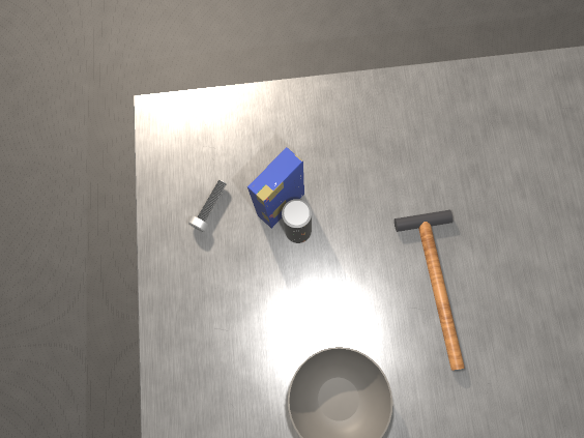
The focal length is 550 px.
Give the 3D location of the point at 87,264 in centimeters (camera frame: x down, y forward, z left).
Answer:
(14.5, 174.0, 65.3)

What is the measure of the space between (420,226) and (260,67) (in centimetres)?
106.2

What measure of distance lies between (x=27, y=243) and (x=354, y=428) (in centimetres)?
127.9

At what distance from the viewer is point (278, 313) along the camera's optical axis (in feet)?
3.452

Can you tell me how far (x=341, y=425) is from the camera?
0.992 m

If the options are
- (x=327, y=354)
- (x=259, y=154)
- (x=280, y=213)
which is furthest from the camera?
(x=259, y=154)

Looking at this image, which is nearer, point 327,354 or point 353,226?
point 327,354

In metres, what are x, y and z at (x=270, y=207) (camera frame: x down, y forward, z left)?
(-0.021, 0.977, 0.038)

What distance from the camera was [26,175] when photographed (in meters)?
1.827

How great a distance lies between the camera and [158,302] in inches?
41.94

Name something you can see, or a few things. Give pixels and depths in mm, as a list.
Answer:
- hammer [436,276]: 1035 mm
- box [278,186]: 920 mm
- bowl [340,402]: 1003 mm
- bolt [207,207]: 1084 mm

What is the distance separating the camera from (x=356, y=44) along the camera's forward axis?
1.913 m

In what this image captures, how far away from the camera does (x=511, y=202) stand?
1.093 meters

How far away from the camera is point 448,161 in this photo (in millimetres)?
1120

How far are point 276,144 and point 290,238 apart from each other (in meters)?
0.213

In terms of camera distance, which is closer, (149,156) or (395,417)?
(395,417)

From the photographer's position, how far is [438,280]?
3.388ft

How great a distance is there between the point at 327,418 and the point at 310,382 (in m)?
0.071
